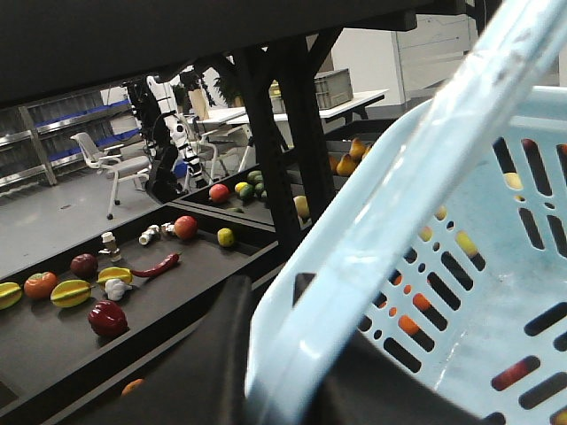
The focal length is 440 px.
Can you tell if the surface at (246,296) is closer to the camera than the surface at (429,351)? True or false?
True
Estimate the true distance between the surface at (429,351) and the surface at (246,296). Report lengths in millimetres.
246 mm
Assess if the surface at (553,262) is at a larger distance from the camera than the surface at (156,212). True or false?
False
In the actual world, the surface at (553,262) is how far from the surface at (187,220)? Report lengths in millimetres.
1218 mm
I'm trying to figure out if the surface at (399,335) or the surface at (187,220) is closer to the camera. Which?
The surface at (399,335)
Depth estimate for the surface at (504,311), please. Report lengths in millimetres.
299 mm
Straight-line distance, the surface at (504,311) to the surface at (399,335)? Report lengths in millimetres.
72 mm
